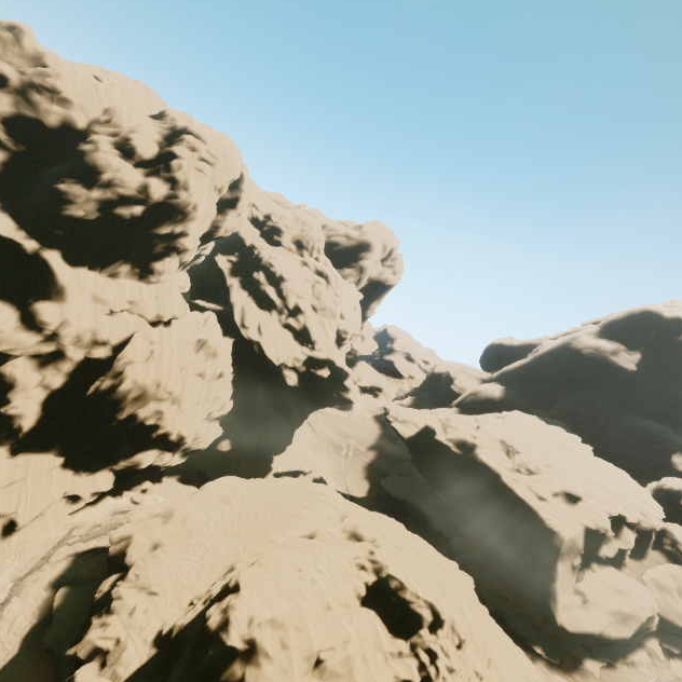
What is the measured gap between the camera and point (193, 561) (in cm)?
2086

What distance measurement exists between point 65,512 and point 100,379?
1145 cm

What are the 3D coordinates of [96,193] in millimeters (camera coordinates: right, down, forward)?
(-20940, -12613, 29512)

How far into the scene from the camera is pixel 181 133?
35.1 metres

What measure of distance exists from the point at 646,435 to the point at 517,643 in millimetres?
46762

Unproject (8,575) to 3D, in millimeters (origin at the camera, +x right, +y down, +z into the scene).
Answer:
(-22405, 15774, 23373)

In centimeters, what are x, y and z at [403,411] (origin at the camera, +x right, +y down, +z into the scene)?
(1053, 1203, 5893)

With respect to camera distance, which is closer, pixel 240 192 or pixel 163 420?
pixel 163 420

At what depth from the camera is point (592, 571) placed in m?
37.0

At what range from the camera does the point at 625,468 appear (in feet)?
187

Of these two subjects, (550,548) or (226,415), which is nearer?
(550,548)

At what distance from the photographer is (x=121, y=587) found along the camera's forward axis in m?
19.1

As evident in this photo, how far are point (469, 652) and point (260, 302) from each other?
4558cm

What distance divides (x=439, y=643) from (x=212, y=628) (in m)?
10.7

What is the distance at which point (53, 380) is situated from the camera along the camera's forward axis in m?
27.3

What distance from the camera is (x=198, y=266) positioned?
5841cm

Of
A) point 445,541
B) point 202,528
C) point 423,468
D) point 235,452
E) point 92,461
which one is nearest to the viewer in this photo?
point 202,528

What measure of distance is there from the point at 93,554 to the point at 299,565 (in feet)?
67.2

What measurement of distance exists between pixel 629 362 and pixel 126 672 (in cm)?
8419

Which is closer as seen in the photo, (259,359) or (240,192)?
(240,192)

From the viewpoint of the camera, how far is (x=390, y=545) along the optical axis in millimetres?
21436

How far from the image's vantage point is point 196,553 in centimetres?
2165

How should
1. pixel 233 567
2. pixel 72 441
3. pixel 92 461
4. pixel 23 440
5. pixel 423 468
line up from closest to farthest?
pixel 233 567 < pixel 23 440 < pixel 72 441 < pixel 92 461 < pixel 423 468
